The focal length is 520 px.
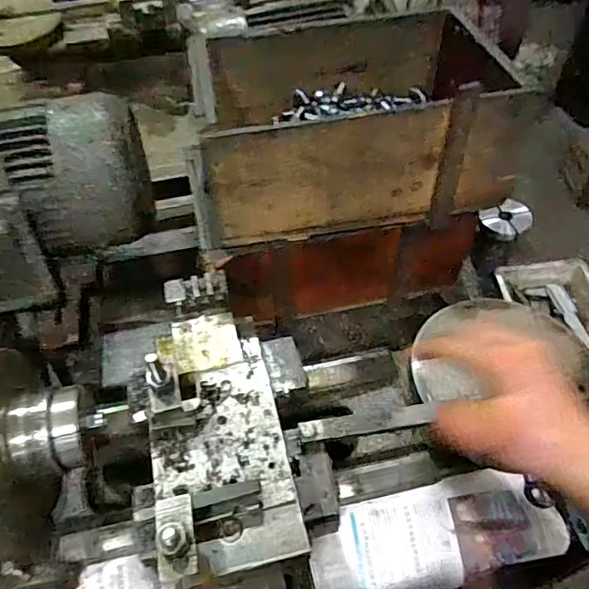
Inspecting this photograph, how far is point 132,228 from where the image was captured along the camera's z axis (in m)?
0.673

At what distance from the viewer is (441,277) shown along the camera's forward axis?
2.450 feet

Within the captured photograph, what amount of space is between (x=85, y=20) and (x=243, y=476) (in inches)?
44.23

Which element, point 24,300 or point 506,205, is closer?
point 24,300

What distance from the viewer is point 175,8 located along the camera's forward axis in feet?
3.426

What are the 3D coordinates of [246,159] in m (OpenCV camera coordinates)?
(-0.050, -0.141, 0.549)

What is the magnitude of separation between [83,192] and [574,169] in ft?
6.196

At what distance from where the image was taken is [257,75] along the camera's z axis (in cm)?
71.2

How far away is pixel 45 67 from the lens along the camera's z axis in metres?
1.195

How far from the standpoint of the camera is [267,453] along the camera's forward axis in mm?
439

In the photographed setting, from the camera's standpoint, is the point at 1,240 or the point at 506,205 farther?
the point at 506,205

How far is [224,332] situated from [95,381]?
28.2 cm

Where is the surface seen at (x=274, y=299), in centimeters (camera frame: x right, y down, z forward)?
(-2.8, 0.7, 73.3)

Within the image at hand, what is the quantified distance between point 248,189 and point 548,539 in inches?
19.60

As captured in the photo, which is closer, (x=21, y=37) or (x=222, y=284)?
(x=222, y=284)

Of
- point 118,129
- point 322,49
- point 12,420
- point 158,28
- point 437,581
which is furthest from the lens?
point 158,28

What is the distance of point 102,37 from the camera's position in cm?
112.8

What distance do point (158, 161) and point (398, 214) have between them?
71.2 cm

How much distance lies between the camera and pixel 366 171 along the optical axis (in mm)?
571

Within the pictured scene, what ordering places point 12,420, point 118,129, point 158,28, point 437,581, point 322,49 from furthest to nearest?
1. point 158,28
2. point 322,49
3. point 118,129
4. point 437,581
5. point 12,420

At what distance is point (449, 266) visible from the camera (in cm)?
73.7

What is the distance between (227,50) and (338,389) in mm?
457

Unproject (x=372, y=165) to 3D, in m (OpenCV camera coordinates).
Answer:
(0.083, -0.138, 0.567)
